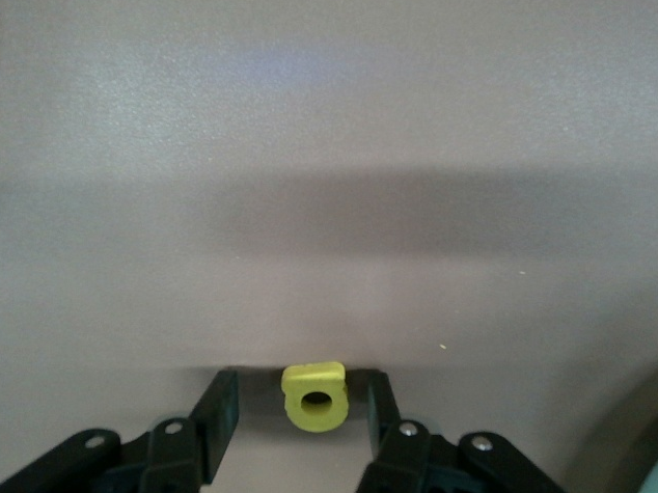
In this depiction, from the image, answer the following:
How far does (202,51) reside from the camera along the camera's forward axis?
133 mm

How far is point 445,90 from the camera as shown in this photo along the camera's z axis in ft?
0.44

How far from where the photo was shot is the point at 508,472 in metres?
0.10

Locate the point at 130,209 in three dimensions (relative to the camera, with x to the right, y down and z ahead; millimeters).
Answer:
(-72, -14, 145)

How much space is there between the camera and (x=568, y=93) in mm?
132

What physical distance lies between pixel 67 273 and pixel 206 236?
0.183 feet

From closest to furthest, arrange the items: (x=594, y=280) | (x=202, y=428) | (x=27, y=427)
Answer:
1. (x=202, y=428)
2. (x=594, y=280)
3. (x=27, y=427)

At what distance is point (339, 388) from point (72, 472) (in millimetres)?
85

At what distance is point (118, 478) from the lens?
102mm

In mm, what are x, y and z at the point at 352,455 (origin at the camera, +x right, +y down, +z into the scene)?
(10, 86, 164)

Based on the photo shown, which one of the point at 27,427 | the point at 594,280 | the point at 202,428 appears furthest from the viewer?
the point at 27,427

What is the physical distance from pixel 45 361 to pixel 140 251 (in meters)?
0.06

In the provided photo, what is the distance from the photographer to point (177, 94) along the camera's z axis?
0.14m

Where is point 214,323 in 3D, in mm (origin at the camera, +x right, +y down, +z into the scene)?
(-44, 29, 153)

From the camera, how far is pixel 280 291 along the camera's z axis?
0.491ft

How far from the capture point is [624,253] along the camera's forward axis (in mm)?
143

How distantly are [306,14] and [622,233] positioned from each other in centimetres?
13.3

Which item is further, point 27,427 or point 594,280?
point 27,427

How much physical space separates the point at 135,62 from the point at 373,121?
8.2 centimetres

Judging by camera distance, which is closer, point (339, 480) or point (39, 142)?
point (39, 142)

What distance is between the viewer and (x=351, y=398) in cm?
15.8

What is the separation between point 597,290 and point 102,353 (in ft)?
0.62
